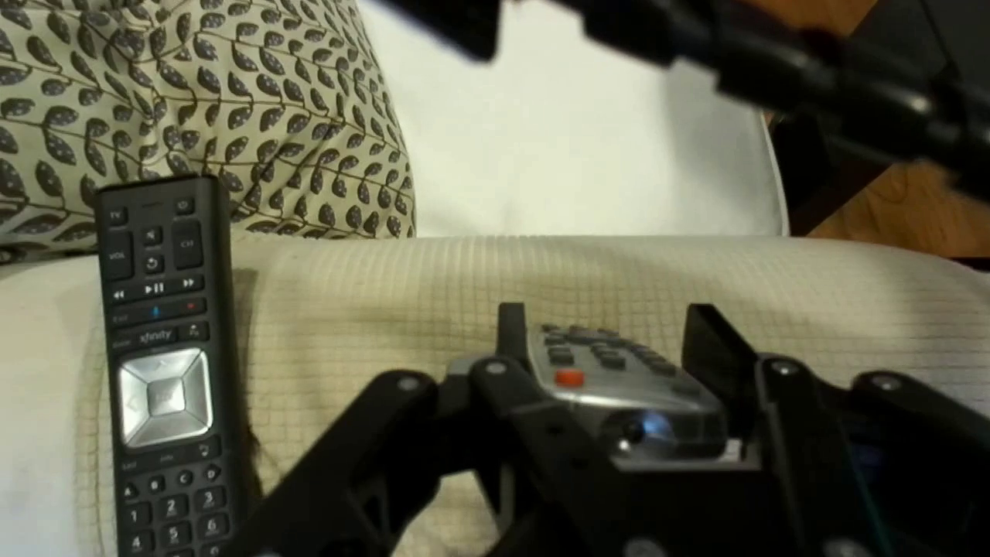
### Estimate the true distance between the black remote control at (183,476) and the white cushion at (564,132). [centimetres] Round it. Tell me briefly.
~44cm

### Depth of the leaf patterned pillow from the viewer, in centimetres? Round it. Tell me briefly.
Approximately 40cm.

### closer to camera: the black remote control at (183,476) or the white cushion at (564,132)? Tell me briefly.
The black remote control is closest.

